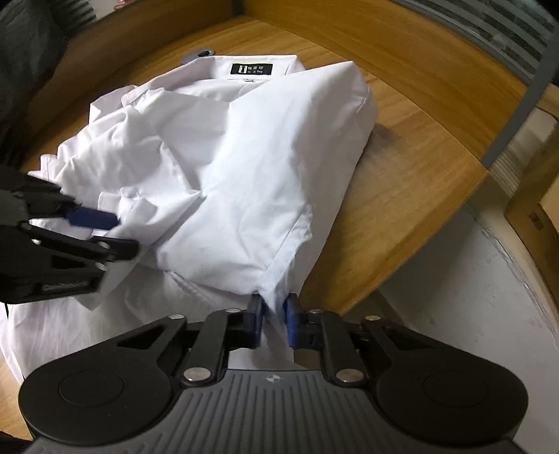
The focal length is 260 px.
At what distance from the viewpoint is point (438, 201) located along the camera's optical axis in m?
0.241

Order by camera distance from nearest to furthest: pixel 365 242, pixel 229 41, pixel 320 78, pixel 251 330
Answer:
pixel 251 330 < pixel 320 78 < pixel 365 242 < pixel 229 41

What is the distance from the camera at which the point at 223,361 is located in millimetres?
65

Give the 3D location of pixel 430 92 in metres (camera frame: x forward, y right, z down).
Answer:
(0.238, 0.192, -0.177)

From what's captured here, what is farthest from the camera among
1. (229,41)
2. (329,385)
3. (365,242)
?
(229,41)

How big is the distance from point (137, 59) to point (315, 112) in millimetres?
494

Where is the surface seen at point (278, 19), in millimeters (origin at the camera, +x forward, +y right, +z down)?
(365, 11, -413)

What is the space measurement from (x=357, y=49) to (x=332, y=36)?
53 mm

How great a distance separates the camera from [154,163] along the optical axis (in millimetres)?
211

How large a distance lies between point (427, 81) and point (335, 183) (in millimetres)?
198

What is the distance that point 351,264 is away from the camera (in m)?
0.226

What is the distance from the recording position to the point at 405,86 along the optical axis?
0.873 ft

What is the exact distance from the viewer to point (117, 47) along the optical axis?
1.156 feet

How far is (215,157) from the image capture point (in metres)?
0.225

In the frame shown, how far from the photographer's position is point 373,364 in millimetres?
68

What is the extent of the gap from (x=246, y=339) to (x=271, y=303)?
0.034m

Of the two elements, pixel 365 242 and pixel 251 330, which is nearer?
pixel 251 330

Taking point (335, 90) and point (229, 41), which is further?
point (229, 41)

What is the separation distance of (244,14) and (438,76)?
46.8 cm

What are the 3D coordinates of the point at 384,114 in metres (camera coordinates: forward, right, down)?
(0.290, 0.145, -0.160)

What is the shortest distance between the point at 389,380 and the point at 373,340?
0.022 m

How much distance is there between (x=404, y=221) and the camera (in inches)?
9.32
